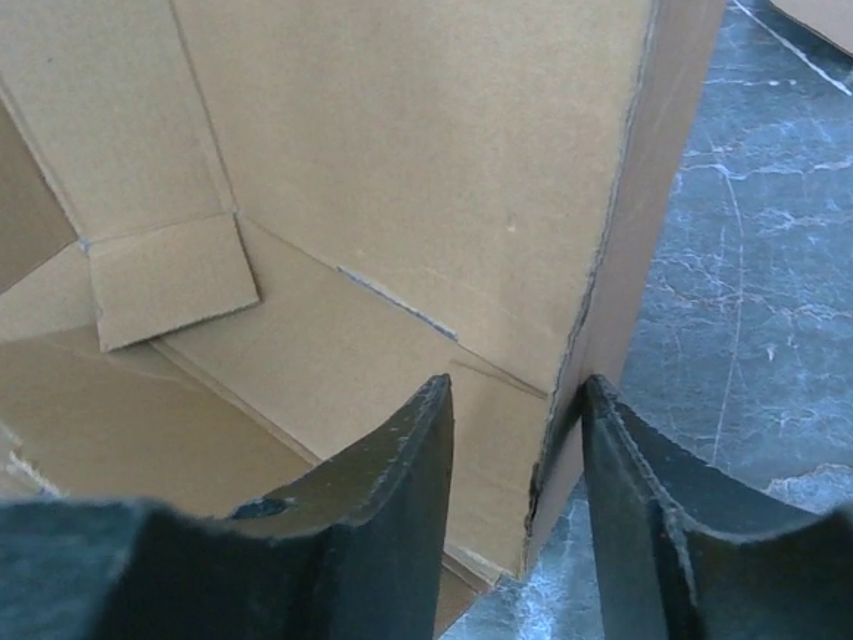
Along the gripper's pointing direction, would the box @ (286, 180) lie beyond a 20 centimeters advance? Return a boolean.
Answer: false
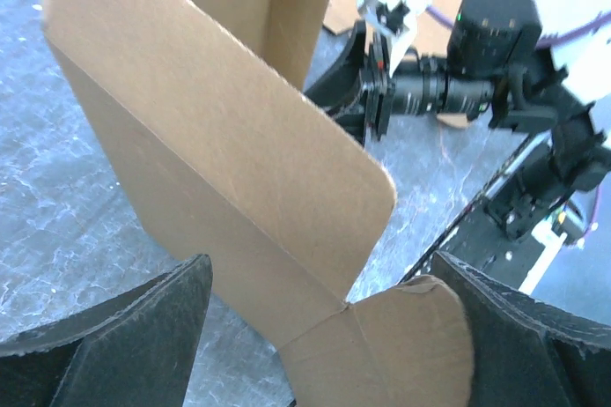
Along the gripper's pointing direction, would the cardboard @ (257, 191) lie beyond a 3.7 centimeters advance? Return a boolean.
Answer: false
